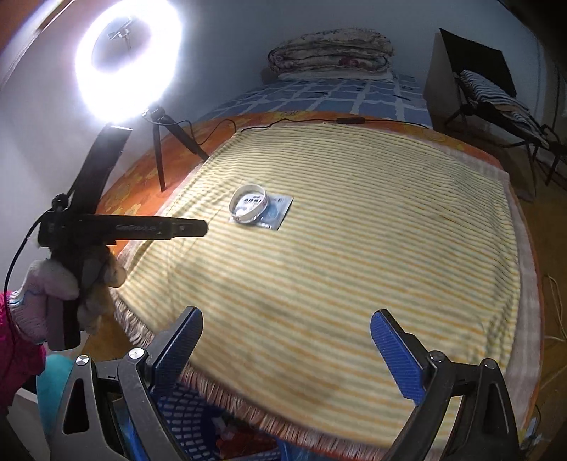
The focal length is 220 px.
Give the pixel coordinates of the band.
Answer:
[247, 214]

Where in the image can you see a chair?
(477, 56)

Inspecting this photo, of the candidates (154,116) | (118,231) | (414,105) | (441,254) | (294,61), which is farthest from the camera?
(294,61)

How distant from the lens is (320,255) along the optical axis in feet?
0.790

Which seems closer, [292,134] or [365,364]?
[365,364]

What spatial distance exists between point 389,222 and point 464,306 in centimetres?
13.9

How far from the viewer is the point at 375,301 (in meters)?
0.197

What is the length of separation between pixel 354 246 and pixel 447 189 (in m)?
0.194

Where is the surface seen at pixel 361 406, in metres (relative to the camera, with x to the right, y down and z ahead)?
(0.066, 0.138, 0.142)

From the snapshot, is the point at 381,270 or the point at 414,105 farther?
the point at 414,105

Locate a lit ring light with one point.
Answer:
[124,60]

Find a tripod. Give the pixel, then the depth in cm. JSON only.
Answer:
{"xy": [159, 159], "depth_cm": 39.6}

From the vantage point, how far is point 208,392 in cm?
17.5

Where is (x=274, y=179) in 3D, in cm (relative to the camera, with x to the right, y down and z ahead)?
(-1.7, -10.6, 33.6)

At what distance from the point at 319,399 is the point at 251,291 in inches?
5.15

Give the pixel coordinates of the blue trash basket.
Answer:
[191,428]

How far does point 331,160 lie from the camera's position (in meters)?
0.340

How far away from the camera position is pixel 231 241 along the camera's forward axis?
0.279 meters

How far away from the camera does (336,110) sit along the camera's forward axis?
58.4cm

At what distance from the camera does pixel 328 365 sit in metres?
0.171

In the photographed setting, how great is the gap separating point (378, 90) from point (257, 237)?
0.916 meters

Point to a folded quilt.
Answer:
(329, 49)

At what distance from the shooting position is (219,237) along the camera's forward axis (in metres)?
0.287
